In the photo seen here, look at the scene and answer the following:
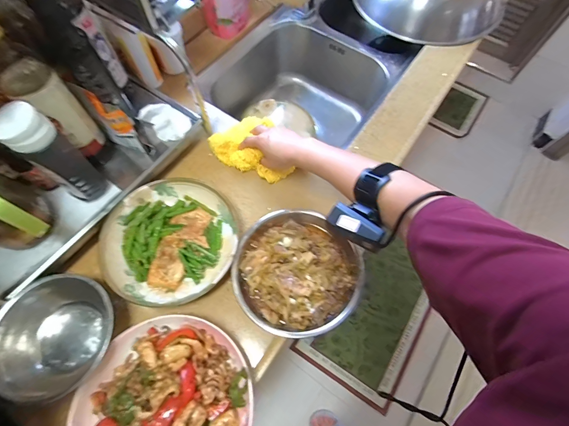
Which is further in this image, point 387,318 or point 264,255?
point 387,318

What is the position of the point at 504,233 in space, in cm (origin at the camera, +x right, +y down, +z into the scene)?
(17.4, 1.6, 23.9)

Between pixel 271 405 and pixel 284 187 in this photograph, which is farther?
pixel 271 405

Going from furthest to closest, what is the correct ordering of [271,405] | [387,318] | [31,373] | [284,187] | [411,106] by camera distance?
[387,318]
[271,405]
[411,106]
[284,187]
[31,373]

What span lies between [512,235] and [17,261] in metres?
0.60

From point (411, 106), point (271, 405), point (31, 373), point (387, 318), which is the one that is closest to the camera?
point (31, 373)

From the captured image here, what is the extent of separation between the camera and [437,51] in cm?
68.7

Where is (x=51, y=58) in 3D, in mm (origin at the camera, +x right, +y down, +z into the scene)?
(-316, -209, 415)

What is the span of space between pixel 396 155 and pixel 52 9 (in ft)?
1.78

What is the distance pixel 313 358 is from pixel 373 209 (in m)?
0.92

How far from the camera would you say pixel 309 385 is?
1.07 meters

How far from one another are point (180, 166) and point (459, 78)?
1730 millimetres

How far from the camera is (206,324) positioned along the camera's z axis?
0.42 m

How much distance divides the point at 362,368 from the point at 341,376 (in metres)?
0.09

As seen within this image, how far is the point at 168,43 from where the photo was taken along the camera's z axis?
0.43 meters

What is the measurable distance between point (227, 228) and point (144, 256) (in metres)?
0.13

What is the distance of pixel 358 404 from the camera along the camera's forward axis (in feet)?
3.41

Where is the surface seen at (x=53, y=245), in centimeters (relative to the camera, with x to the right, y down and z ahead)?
(-34.1, 4.9, 45.7)

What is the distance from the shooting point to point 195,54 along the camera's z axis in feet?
2.23

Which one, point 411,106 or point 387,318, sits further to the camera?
point 387,318

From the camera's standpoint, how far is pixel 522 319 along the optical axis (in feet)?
0.63

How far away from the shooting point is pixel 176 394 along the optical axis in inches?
14.46

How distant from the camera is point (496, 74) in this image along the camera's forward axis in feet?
5.39
